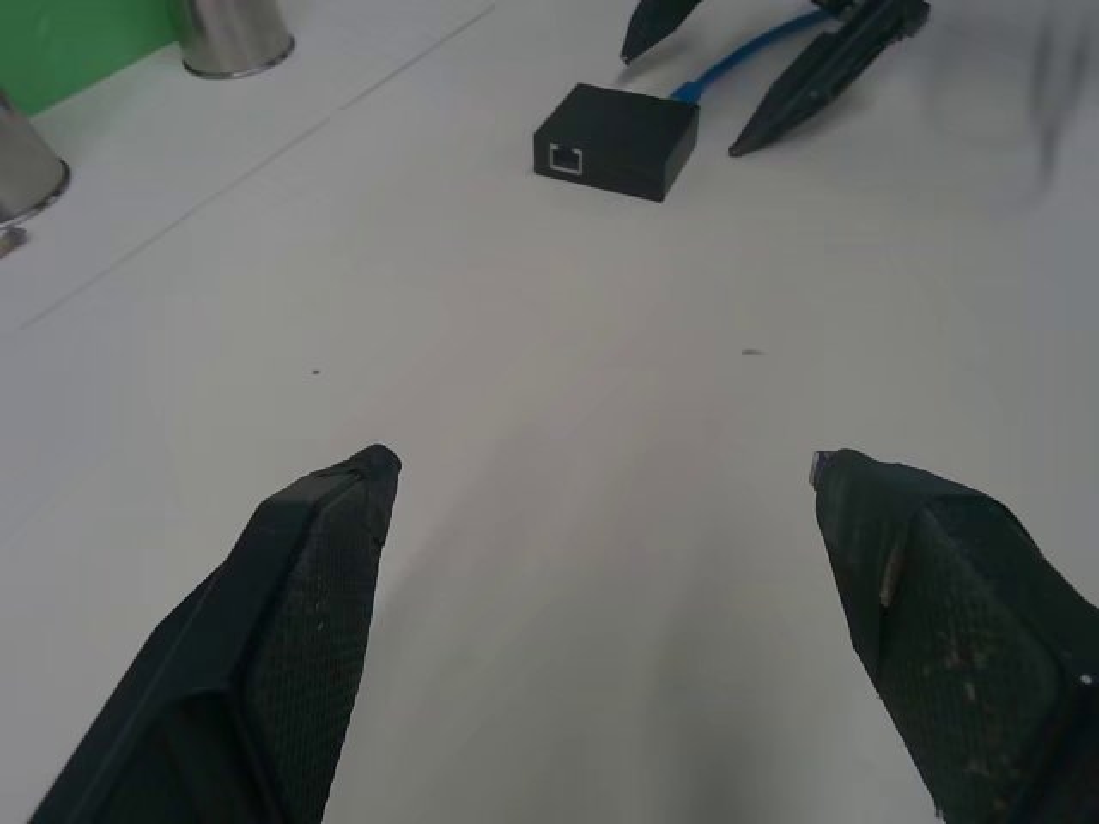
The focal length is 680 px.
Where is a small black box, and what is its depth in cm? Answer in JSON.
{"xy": [608, 138], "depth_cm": 27.5}
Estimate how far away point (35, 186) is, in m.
0.295
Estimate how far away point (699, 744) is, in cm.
13.8
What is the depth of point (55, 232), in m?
0.282
